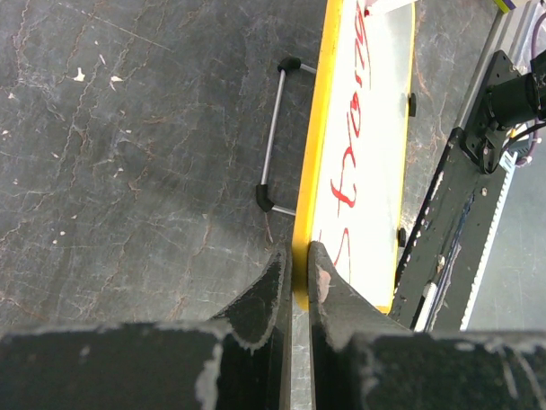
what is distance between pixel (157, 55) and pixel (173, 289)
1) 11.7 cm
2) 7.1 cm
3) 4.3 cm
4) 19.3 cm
4
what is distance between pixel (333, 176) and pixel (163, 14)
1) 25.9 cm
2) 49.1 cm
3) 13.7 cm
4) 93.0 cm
1
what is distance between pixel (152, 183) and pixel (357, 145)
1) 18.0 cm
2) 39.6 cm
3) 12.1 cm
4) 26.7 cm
1
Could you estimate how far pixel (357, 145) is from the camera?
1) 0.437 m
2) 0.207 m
2
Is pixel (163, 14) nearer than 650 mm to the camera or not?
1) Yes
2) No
1
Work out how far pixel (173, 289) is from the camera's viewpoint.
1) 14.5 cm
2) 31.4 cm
2
